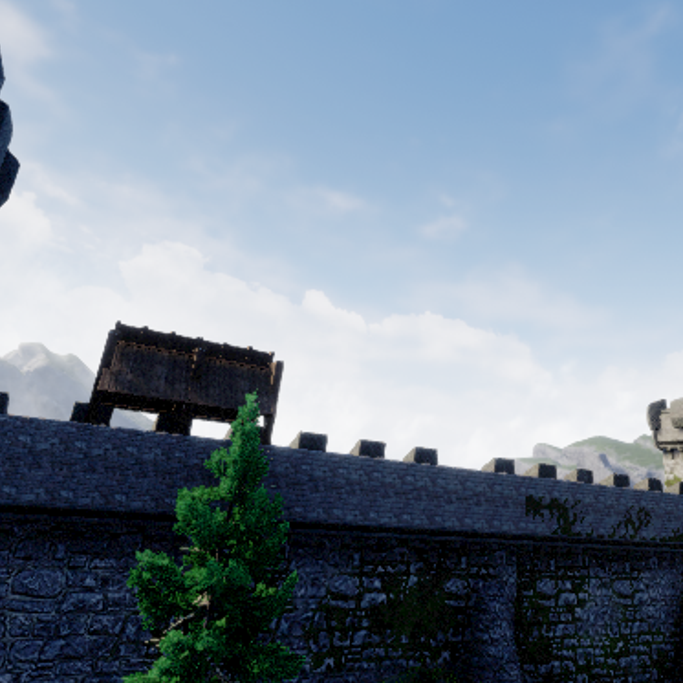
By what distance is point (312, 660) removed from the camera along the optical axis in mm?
22699

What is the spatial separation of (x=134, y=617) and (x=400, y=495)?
9.87 meters

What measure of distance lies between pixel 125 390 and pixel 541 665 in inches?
824

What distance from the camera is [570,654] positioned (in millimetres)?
26716

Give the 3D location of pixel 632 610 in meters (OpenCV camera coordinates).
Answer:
(14.70, 13.38, 28.48)

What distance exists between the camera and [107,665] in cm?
2053

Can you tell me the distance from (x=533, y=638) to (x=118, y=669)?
16593 millimetres

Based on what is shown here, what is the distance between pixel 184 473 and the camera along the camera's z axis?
855 inches

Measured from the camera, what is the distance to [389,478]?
80.0 feet

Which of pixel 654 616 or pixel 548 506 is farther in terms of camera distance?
pixel 654 616

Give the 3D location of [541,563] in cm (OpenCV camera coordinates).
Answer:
(940, 1014, 2684)

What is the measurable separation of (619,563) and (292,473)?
699 inches

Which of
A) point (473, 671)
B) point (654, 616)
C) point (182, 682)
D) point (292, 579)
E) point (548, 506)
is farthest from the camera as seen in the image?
point (654, 616)

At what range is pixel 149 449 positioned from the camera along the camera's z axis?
21442 mm

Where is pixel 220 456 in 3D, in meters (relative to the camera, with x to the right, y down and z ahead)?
(-2.78, 2.76, 15.46)

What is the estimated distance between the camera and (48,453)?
67.0 ft

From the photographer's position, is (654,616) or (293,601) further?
(654,616)

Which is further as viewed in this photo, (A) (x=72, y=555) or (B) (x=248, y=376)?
(B) (x=248, y=376)

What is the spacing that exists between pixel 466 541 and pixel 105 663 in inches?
528

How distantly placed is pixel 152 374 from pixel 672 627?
28.2 meters

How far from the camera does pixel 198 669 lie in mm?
13360

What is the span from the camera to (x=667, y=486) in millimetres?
39537

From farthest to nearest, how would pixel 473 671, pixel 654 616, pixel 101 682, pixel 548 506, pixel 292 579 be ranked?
1. pixel 654 616
2. pixel 548 506
3. pixel 473 671
4. pixel 101 682
5. pixel 292 579
